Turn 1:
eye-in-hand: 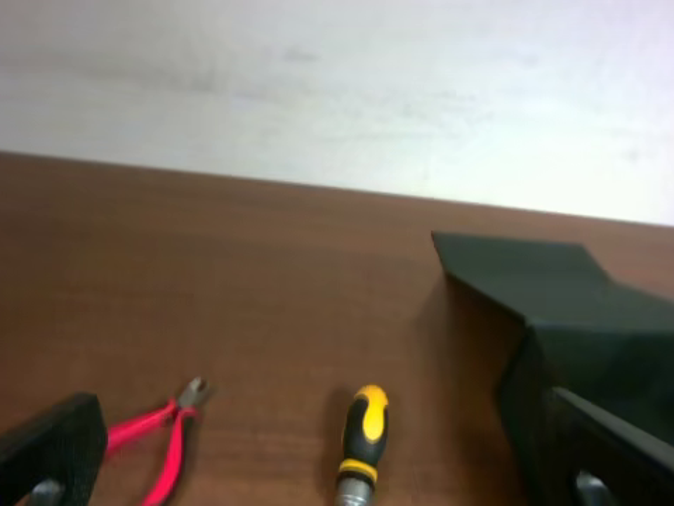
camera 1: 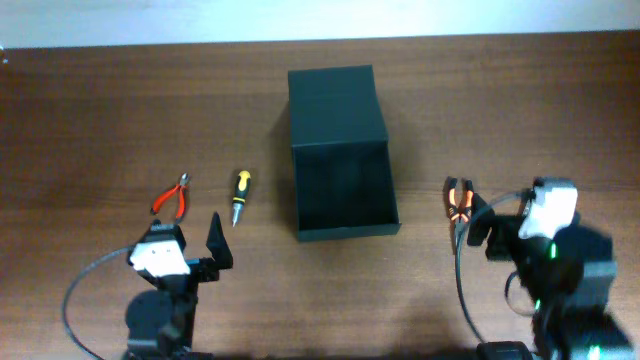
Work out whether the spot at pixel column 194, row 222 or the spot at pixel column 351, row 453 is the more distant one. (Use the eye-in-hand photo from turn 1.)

the spot at pixel column 194, row 222

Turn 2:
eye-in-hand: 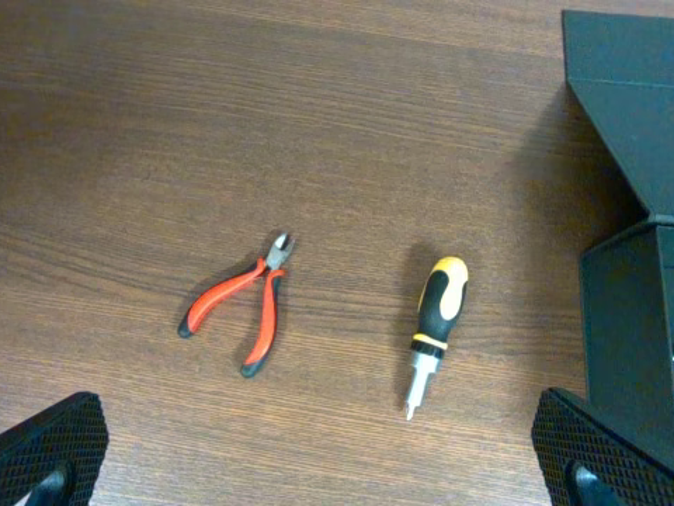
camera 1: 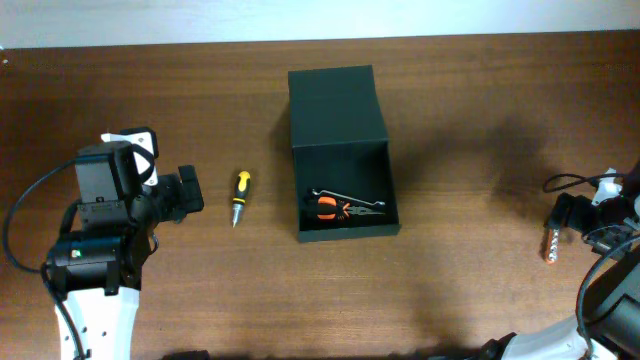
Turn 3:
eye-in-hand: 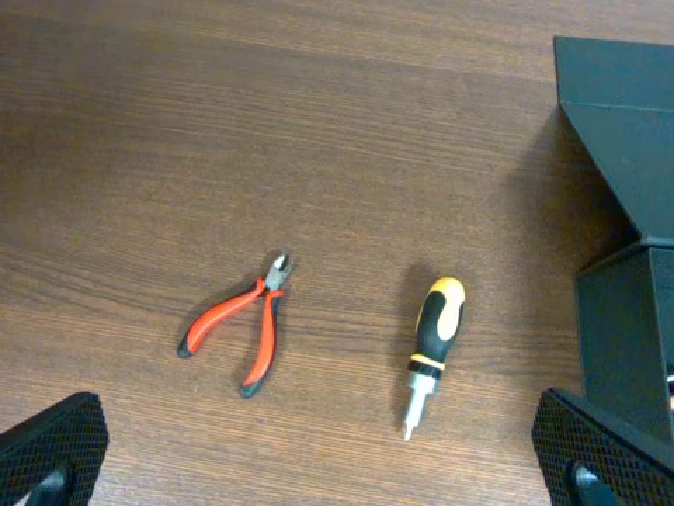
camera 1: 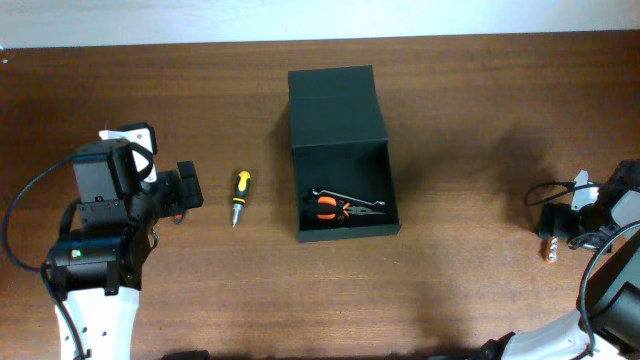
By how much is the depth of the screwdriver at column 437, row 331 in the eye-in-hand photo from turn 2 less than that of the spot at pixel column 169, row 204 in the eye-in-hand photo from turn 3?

5.6cm

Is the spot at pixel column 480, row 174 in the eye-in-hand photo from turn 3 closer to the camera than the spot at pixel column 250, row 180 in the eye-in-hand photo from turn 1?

yes

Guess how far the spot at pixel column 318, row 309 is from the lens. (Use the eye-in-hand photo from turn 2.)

34.8cm

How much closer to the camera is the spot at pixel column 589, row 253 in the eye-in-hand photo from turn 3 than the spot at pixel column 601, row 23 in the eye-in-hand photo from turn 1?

13.9cm

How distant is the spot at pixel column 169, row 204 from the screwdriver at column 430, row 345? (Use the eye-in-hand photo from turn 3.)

23.9cm

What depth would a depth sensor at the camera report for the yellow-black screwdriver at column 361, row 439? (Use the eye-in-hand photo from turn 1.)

29.7cm

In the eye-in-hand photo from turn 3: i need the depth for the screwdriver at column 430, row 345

32.6cm

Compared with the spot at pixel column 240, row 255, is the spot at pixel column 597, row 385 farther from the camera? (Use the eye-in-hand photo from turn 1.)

no

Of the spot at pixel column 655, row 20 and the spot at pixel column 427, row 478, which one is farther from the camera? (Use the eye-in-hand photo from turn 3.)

the spot at pixel column 655, row 20

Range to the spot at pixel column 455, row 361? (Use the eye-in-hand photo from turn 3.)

34.9cm

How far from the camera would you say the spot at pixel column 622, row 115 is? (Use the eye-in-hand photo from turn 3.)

42.0cm

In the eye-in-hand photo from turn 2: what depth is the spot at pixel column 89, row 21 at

41.5cm

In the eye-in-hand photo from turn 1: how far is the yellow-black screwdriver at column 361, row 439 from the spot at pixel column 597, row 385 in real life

20.9cm

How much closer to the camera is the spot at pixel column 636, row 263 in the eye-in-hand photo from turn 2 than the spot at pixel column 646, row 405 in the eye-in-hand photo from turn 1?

8.0cm

